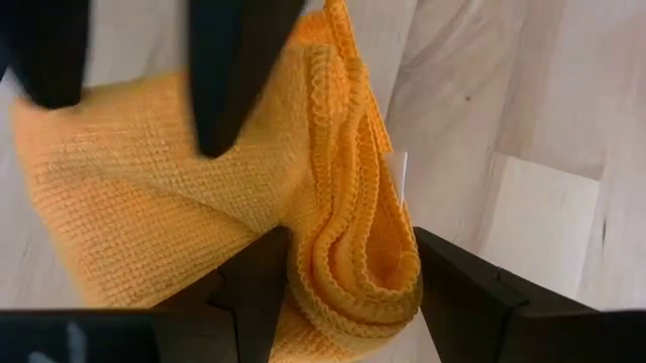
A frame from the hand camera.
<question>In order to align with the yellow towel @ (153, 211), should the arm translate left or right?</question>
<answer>left</answer>
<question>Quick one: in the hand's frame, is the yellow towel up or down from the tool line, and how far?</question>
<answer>1.2 cm up</answer>
